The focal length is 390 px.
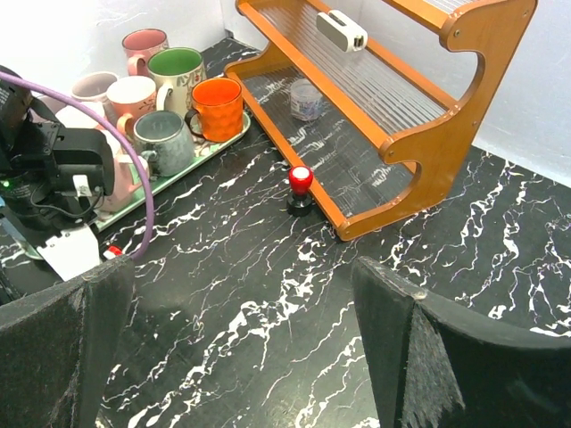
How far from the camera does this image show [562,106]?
59.5 centimetres

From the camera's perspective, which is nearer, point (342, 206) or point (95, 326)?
point (95, 326)

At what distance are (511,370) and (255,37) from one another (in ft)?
3.308

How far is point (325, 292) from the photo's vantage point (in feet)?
1.702

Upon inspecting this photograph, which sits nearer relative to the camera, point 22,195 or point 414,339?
point 414,339

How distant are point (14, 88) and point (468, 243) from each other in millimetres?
578

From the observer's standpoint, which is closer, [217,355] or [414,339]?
[414,339]

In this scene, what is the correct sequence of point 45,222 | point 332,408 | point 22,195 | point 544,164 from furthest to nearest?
point 544,164 > point 332,408 > point 45,222 > point 22,195

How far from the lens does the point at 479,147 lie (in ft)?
2.322

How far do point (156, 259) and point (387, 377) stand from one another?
0.491 meters

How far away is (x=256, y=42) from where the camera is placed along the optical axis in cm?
95.2

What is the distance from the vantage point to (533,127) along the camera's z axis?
64.0 cm

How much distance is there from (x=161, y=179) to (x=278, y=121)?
258 millimetres

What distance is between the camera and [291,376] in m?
0.448

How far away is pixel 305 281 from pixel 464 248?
0.768 ft

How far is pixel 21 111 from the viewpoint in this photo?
1.079 feet

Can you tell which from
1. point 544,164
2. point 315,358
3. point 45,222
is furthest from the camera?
point 544,164

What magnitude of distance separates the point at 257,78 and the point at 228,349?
60.9 centimetres

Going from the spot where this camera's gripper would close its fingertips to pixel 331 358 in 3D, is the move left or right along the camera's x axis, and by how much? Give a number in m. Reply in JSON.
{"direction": "right", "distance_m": 0.071}

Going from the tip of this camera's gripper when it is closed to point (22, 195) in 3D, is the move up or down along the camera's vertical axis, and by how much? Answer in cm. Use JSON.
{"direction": "up", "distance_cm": 3.7}

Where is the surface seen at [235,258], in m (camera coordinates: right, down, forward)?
(-0.072, 0.063, 0.553)

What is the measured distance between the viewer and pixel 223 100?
69.6 cm

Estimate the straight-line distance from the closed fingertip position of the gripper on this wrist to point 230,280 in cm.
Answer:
39.3

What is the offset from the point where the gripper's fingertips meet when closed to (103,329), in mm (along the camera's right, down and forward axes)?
(-40, 17, -32)

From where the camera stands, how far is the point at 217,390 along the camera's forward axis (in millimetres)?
437

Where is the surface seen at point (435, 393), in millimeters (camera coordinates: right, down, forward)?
(31, 38, 82)

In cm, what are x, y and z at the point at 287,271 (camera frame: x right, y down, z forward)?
(0.2, 8.0, 53.9)
